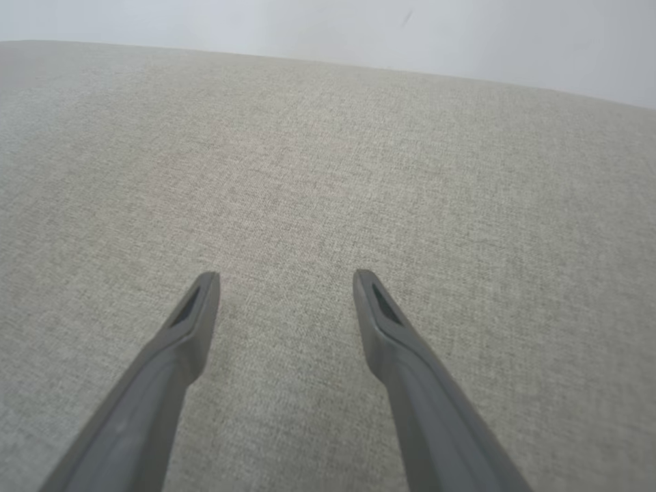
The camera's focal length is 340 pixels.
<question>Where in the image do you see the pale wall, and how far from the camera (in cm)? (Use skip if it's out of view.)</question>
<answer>(339, 26), 42.8 cm</answer>
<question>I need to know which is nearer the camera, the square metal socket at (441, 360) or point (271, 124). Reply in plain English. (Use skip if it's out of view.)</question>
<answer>skip</answer>
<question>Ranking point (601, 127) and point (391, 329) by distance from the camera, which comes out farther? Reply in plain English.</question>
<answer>Point (601, 127), it's more distant.</answer>
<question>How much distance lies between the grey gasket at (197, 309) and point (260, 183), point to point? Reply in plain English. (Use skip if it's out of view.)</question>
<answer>skip</answer>
